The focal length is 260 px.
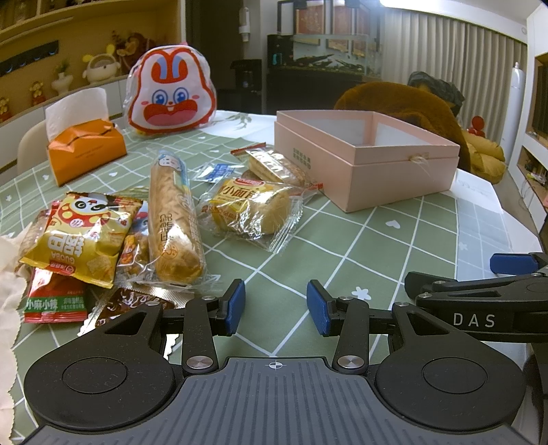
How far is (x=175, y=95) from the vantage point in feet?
1.59

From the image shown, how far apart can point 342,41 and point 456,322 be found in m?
2.43

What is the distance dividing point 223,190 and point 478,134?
3.63 metres

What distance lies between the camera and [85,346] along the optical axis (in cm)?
5.6

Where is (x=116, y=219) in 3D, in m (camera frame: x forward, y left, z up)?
(0.184, 0.131, 0.006)

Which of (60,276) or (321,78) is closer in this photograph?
(60,276)

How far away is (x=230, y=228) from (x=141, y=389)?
176 millimetres

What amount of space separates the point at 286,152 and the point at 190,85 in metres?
0.32

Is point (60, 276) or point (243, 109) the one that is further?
point (243, 109)

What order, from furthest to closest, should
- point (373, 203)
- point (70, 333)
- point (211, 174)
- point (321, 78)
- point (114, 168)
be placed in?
point (321, 78) → point (114, 168) → point (211, 174) → point (373, 203) → point (70, 333)

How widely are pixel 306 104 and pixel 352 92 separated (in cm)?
150.3

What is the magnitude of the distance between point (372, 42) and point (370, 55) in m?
0.13

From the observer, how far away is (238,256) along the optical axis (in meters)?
0.20

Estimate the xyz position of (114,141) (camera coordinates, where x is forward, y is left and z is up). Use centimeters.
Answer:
(39.7, 30.3, 16.1)

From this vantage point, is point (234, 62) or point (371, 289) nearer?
point (371, 289)

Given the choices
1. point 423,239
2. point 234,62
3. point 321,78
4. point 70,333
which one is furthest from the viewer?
point 234,62

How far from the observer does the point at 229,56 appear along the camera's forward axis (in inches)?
88.90

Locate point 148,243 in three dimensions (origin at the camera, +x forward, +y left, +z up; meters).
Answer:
(0.174, 0.094, -0.013)

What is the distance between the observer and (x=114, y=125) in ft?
1.31

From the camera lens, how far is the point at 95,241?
15.3cm

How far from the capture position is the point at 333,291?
6.84 inches

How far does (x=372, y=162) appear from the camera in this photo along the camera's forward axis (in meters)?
0.23

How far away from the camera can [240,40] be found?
81.71 inches
